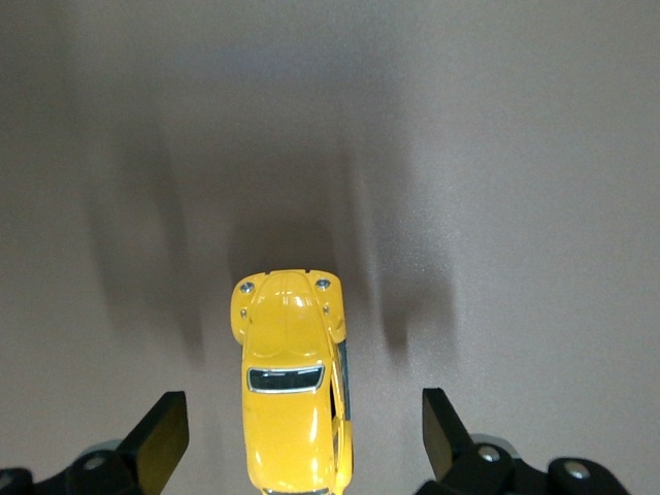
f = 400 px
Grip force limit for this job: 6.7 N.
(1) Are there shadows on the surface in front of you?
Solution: Yes, there are soft dark shadows on the surface.
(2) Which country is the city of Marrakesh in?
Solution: Morocco
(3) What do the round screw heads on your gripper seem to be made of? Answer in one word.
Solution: Metal
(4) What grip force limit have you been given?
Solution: 6.7 N
(5) Could you check which is nearer to the camera, the surface at (520, 190) or the yellow beetle car at (294, 393)?
Solution: The yellow beetle car at (294, 393), it seems.
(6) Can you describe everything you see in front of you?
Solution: A shiny yellow toy car with a rounded body sits on a plain grey surface, partly cut off by the bottom edge of the view. My two black gripper fingers are open on either side of it. Soft dark shadows fall across the surface beyond the car.
